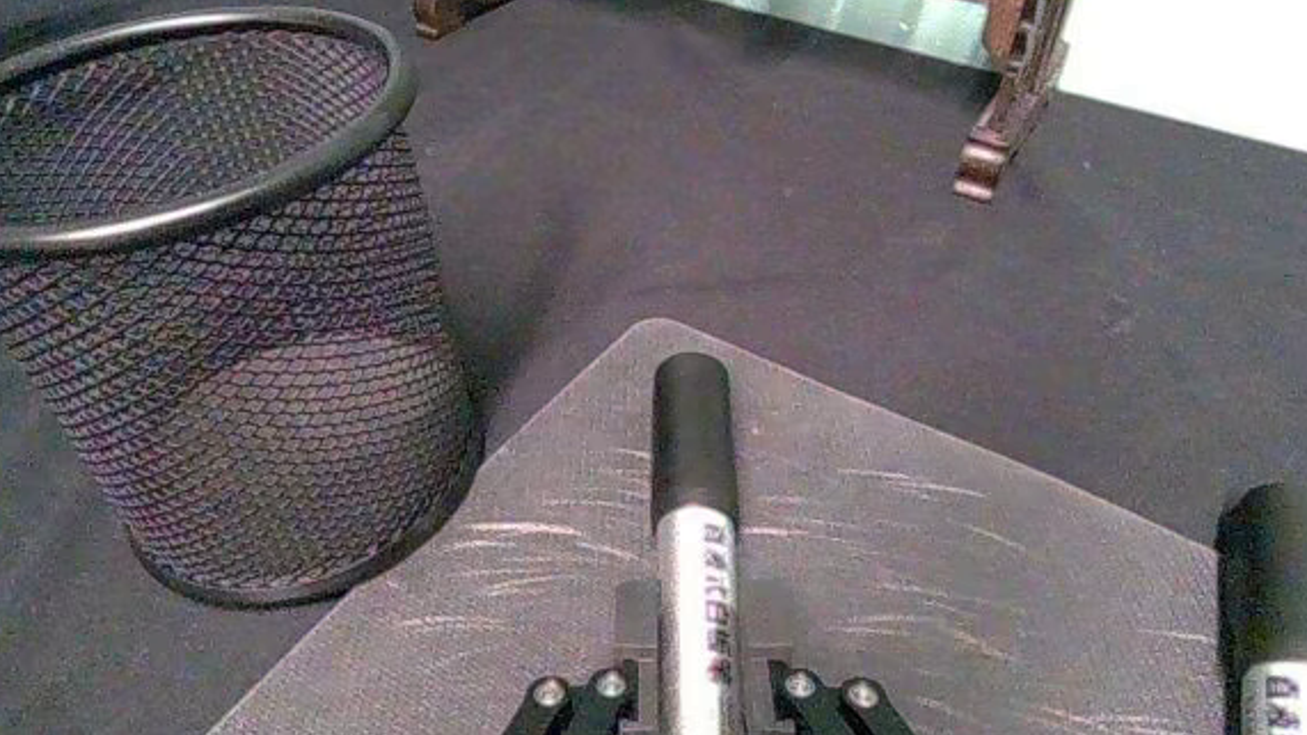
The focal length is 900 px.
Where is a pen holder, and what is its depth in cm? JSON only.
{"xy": [184, 312], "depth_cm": 14.0}
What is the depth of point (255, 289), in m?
0.144
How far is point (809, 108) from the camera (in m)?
0.357
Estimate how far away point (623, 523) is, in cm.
20.3
